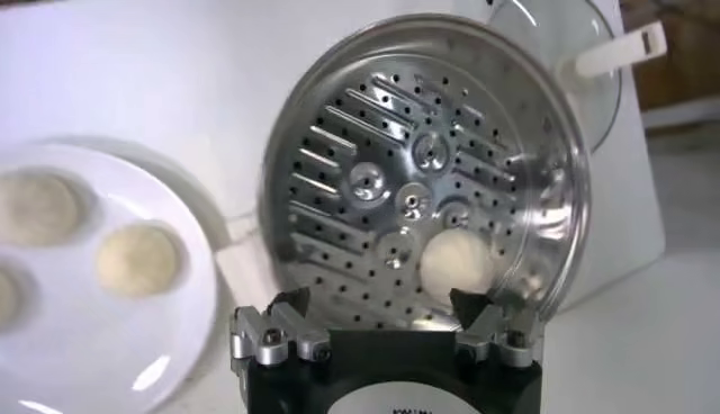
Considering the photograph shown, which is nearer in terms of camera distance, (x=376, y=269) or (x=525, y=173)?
(x=376, y=269)

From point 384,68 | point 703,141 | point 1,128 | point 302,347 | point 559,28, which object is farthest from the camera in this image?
point 703,141

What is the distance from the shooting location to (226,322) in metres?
0.458

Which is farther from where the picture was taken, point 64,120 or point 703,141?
point 703,141

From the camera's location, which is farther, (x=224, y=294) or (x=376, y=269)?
(x=224, y=294)

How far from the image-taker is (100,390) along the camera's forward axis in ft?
1.354

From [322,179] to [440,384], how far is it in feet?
0.783

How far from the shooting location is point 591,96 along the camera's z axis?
633 mm

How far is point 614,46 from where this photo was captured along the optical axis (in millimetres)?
545

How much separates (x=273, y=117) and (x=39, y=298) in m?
0.325

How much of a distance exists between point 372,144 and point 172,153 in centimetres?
25.0

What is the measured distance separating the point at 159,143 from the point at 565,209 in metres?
0.447

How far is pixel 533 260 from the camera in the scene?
0.374m

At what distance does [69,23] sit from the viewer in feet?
1.327

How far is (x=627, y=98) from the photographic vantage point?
0.659 m

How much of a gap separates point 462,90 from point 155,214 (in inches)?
14.22

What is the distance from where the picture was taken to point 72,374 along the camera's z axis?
1.332ft

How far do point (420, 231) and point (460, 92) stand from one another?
145mm

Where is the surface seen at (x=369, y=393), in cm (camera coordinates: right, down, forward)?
(0.2, 6.1, 12.6)

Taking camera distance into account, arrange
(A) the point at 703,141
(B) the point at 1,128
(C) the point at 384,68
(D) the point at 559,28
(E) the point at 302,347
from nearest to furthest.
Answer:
(E) the point at 302,347, (C) the point at 384,68, (B) the point at 1,128, (D) the point at 559,28, (A) the point at 703,141

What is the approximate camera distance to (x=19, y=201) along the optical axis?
354 millimetres

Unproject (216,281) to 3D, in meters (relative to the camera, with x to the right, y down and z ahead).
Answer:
(-0.172, 0.082, 0.434)

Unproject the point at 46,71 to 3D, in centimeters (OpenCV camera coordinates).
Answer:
(-34.2, -15.1, 39.9)
